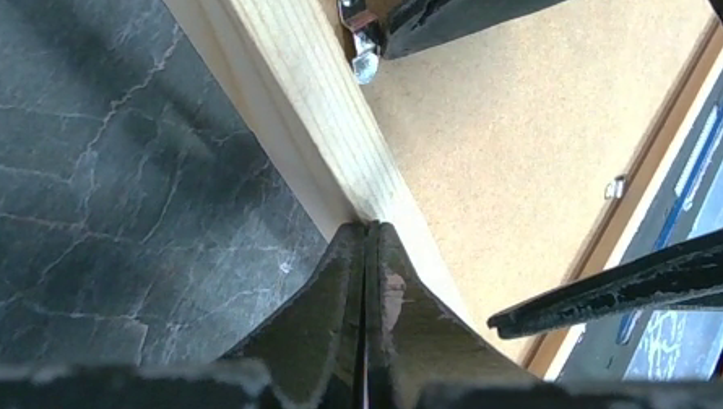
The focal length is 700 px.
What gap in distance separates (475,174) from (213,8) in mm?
111

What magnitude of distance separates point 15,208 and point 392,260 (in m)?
0.06

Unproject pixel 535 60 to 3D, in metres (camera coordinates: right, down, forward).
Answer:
(0.051, -0.042, 0.203)

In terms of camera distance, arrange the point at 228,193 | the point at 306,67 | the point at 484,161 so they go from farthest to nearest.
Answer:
the point at 484,161 → the point at 228,193 → the point at 306,67

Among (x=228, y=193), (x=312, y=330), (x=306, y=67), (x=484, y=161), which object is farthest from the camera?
(x=484, y=161)

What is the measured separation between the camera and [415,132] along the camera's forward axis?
0.17m

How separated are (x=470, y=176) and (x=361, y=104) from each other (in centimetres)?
7.3

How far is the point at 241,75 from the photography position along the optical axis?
115 mm

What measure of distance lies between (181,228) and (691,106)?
26.7cm

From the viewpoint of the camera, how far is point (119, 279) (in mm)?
128

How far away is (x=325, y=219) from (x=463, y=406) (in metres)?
0.12

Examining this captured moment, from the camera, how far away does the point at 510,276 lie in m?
0.24

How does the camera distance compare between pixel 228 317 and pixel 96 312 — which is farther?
pixel 228 317

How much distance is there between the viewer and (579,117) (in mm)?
241

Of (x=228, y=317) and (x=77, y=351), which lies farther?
(x=228, y=317)

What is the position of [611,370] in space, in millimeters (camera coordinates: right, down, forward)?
(150, 99, 424)

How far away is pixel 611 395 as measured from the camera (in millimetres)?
33

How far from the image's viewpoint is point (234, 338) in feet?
0.52

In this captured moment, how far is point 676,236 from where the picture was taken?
0.46 m

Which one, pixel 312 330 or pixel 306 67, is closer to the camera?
pixel 312 330

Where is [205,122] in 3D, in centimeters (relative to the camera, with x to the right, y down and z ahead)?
(-2.9, -1.5, 13.0)

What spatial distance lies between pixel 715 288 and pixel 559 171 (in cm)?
13.7

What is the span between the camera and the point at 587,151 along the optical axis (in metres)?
0.26
